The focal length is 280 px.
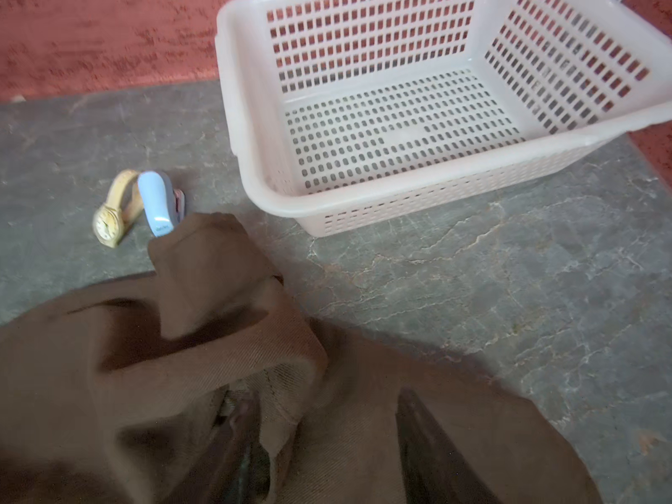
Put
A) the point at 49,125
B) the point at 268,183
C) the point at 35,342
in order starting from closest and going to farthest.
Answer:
1. the point at 268,183
2. the point at 35,342
3. the point at 49,125

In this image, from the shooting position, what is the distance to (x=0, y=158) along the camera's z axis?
13.18 inches

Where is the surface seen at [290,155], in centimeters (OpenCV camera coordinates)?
(-5.3, -10.3, 32.0)

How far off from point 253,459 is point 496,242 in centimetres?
26.8

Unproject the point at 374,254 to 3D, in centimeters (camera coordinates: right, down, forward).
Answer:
(3.7, 0.2, 27.4)

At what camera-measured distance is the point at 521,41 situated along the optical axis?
0.33m

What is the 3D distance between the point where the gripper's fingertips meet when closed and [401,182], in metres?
0.13

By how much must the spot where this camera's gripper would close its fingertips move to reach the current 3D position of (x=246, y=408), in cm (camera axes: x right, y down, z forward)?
(-2.2, -0.4, -1.0)

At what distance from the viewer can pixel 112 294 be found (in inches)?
9.45

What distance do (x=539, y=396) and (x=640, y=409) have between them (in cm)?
7.0

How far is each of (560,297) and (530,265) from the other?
0.107 ft

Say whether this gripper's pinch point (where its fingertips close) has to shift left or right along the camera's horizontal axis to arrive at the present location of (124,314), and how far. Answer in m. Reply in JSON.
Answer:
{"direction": "left", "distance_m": 0.167}

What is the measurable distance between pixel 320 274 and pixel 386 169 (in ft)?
0.44

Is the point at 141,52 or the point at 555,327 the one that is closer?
the point at 555,327

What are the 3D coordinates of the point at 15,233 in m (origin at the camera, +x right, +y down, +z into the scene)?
(-0.343, -0.018, 0.289)

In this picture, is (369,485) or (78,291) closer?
(369,485)

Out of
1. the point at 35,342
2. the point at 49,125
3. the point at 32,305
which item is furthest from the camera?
the point at 49,125

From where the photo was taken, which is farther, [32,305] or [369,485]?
[32,305]

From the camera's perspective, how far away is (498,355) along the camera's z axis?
23.5 cm

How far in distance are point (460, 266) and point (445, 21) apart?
290 mm

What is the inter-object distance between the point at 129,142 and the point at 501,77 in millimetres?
469

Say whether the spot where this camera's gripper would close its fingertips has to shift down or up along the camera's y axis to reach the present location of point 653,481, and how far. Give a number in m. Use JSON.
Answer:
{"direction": "down", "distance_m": 0.095}

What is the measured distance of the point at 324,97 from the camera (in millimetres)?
361

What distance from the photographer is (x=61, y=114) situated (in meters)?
0.37

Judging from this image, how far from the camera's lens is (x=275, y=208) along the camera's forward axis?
0.17 metres

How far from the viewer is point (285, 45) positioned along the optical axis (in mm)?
320

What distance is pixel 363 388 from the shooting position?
21.1cm
